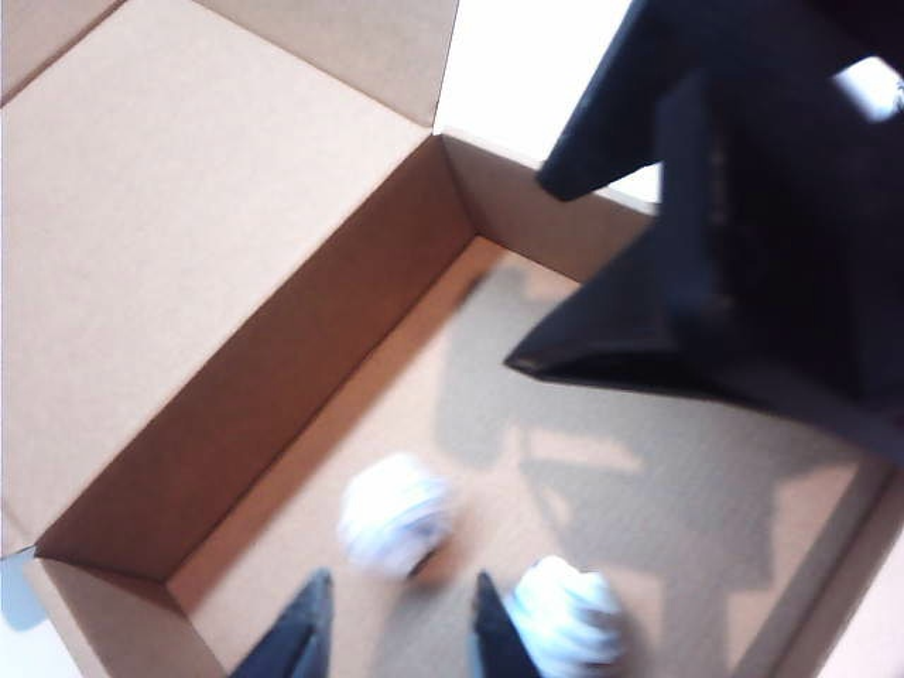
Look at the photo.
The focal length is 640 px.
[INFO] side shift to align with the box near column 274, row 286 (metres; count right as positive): -0.06
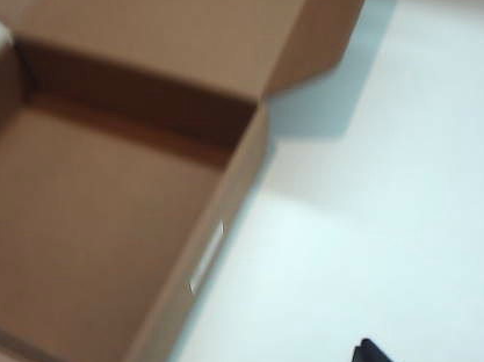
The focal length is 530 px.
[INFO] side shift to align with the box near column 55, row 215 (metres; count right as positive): -0.10
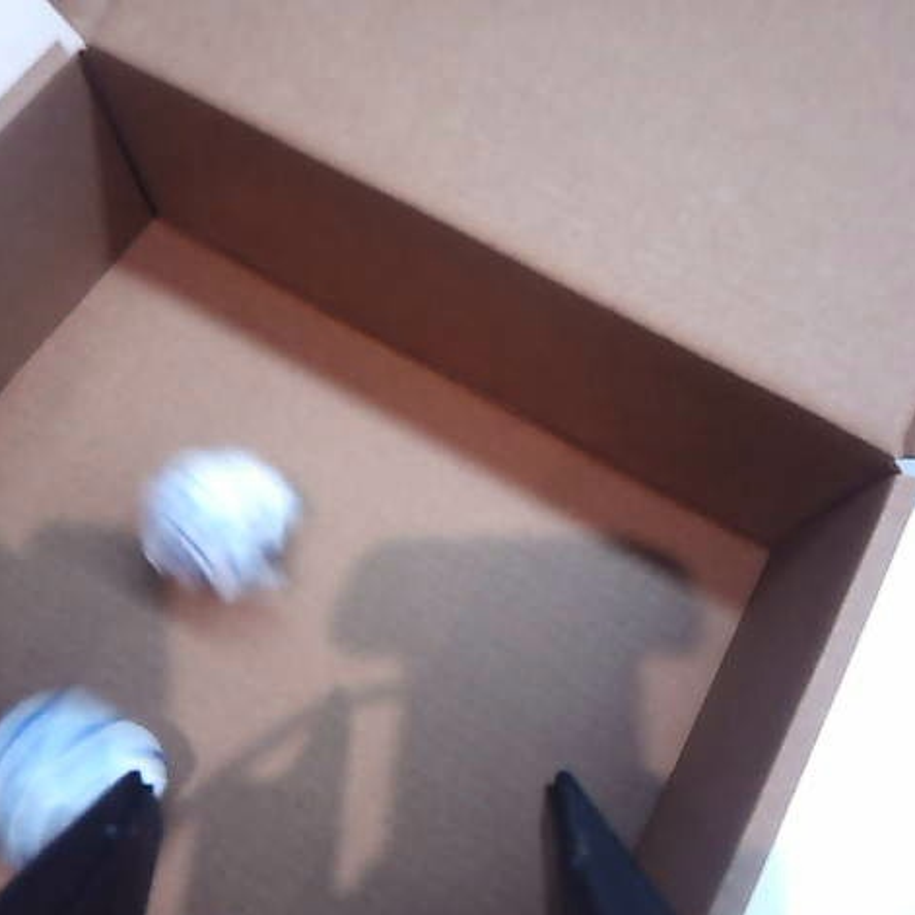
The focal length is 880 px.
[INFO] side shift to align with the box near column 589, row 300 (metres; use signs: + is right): +0.04
